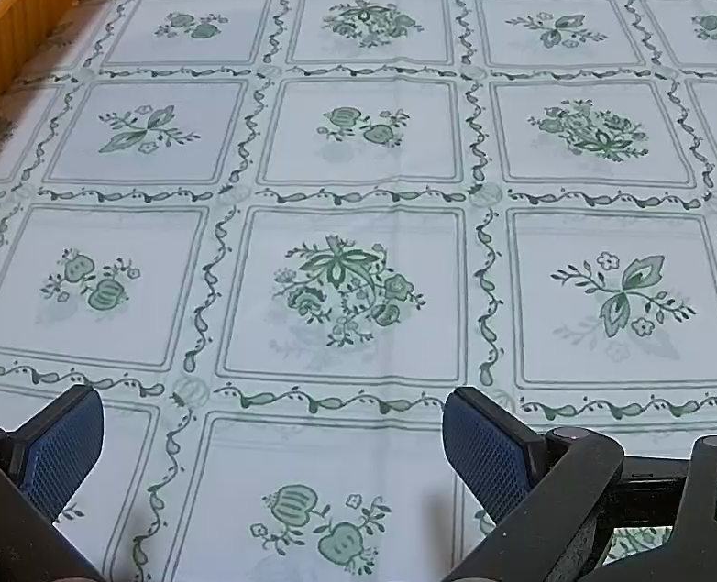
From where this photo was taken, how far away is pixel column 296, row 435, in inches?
8.3 inches.
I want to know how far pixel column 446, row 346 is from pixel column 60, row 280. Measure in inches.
5.8 inches.
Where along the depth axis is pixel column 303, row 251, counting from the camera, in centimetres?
25.1 centimetres.
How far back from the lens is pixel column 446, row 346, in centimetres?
22.6 centimetres.
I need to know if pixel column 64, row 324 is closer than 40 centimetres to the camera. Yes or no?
Yes.
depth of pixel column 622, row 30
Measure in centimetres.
32.7 centimetres.
